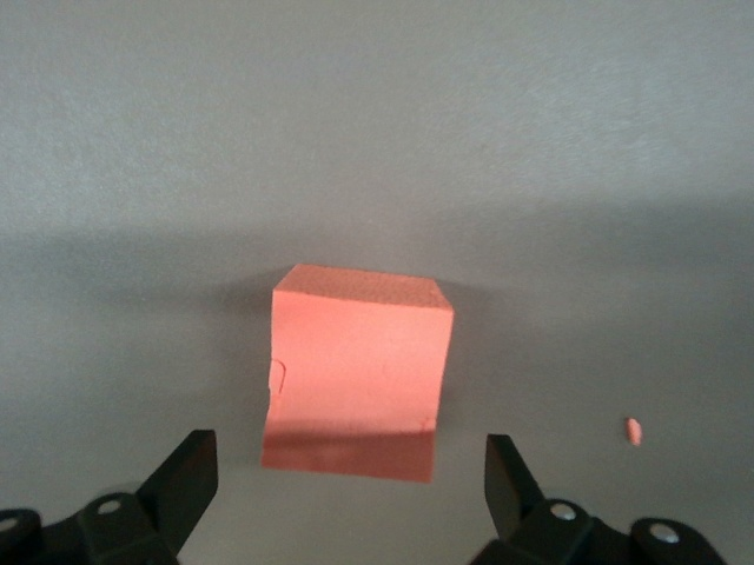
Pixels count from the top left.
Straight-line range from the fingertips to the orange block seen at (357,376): 3.4 cm.
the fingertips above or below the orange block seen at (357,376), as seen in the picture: Below.
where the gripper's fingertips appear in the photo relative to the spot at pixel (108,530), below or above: Above.
